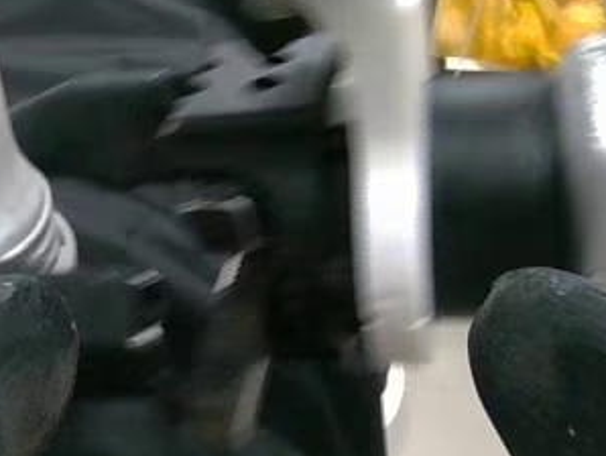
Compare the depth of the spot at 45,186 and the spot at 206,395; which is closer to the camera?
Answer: Between the spot at 45,186 and the spot at 206,395, the one that comes first in depth is the spot at 206,395.
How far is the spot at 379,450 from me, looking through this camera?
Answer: The distance between the lens and the spot at 379,450 is 8.1 inches.
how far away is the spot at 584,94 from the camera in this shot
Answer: The distance from the camera to the spot at 584,94 is 5.8 inches.
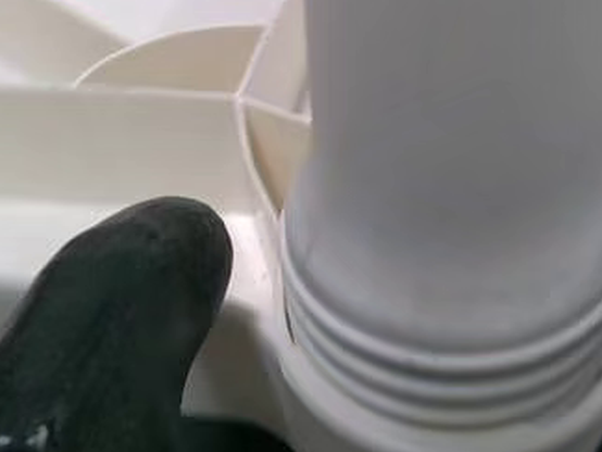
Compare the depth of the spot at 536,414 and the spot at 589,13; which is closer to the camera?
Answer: Between the spot at 536,414 and the spot at 589,13, the one that comes first in depth is the spot at 589,13.
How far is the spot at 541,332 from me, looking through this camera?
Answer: The distance between the lens and the spot at 541,332 is 3.3 inches.
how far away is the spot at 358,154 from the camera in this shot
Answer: The distance from the camera to the spot at 358,154 is 3.0 inches.
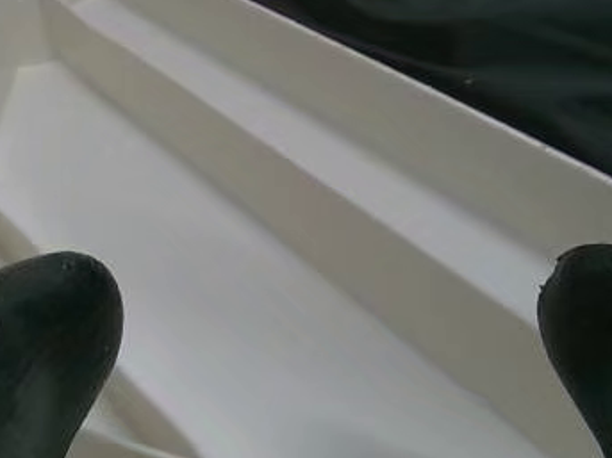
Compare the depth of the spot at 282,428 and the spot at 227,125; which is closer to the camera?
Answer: Between the spot at 282,428 and the spot at 227,125, the one that comes first in depth is the spot at 282,428.
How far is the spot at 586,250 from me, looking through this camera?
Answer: The distance between the lens and the spot at 586,250 is 3.7 inches.
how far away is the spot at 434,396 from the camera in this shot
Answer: The distance from the camera to the spot at 434,396 is 6.4 inches.
